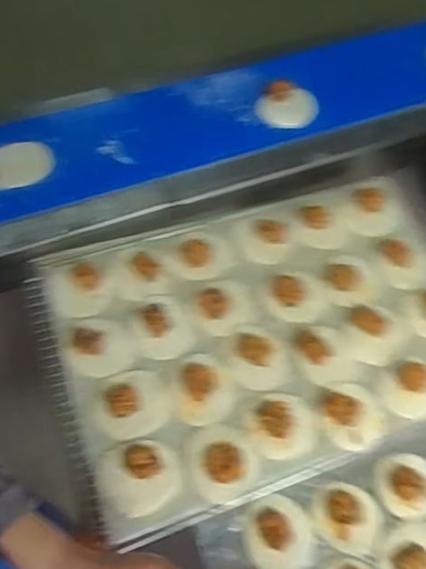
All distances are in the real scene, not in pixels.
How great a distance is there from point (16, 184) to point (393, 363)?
2.084 ft

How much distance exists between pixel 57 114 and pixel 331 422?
2.219 feet

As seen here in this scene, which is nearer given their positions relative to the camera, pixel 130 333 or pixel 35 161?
pixel 130 333

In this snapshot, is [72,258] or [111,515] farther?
[72,258]

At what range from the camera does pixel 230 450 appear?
692 mm

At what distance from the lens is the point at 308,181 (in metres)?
0.95

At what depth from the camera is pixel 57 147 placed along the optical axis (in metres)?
0.92

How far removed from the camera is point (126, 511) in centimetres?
67.4

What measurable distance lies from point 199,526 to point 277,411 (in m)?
0.18

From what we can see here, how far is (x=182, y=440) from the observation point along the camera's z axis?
28.43 inches

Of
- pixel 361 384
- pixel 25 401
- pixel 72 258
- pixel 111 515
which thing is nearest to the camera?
pixel 111 515

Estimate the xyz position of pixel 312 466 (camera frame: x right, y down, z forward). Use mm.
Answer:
(129, 235, 719)

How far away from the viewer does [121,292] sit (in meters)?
0.81

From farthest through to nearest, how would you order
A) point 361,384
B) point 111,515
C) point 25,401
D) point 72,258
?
point 25,401 > point 72,258 > point 361,384 > point 111,515

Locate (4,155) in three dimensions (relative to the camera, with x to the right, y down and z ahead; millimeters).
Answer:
(-340, -209, 887)

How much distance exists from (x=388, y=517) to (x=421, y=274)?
1.177ft

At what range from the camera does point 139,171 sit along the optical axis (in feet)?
2.99

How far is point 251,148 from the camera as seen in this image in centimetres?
95.7

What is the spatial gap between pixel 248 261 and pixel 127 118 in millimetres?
341

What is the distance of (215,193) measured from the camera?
0.92 metres

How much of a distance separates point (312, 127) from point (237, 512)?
0.65 meters

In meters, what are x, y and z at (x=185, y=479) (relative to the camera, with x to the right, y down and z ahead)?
(-0.034, 0.241, 0.687)

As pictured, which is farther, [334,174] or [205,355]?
[334,174]
